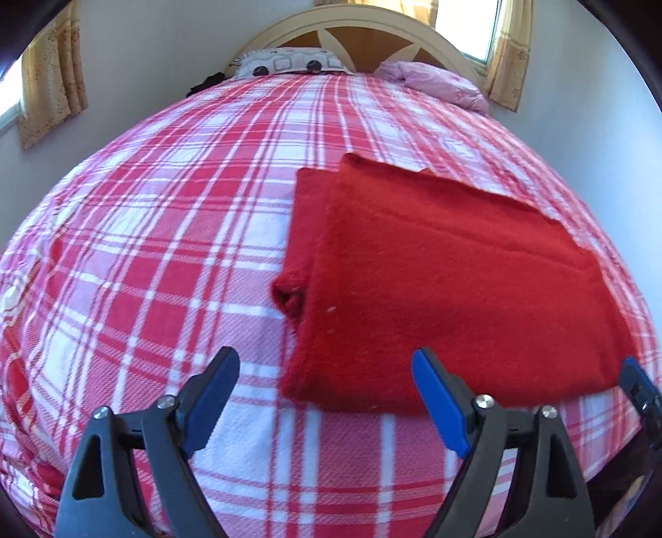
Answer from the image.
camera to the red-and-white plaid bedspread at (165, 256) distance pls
17.8cm
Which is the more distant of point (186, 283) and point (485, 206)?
Point (485, 206)
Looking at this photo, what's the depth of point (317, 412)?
12.2cm
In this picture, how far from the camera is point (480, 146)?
47.5cm
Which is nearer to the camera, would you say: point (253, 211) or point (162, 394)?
Point (162, 394)
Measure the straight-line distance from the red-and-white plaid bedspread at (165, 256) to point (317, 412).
16.5cm
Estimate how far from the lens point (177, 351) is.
13.3cm
